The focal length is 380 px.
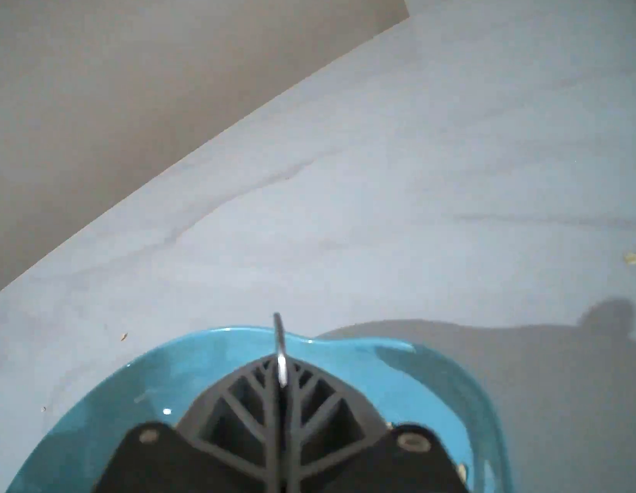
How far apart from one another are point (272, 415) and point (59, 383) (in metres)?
0.306

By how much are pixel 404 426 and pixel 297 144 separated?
43.4 centimetres

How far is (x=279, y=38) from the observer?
82.5 centimetres

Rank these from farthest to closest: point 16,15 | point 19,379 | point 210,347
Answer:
point 16,15 → point 19,379 → point 210,347

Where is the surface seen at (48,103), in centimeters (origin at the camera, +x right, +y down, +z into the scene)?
(-53.0, -28.8, 65.6)

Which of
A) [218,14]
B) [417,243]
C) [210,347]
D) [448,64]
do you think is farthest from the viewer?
[218,14]

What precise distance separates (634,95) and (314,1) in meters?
0.764

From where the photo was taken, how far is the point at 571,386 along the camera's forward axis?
0.138m

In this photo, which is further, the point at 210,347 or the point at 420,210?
the point at 420,210

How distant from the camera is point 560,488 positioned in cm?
11.3

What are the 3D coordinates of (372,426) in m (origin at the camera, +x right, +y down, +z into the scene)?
(0.013, 0.041, 0.083)

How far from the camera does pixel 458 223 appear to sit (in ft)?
0.786

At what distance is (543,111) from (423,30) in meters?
0.474

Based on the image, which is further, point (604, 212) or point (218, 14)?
point (218, 14)

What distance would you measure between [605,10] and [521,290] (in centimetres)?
47.9

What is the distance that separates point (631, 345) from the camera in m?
0.138

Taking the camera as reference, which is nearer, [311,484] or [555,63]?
[311,484]

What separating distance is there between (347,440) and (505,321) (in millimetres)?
120

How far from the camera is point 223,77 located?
2.632 ft

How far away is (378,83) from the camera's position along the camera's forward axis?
20.94 inches

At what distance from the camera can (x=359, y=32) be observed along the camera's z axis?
0.905m

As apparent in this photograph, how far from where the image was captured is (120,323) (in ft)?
1.064

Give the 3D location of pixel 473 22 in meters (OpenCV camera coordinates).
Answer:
(0.255, -0.363, 0.582)
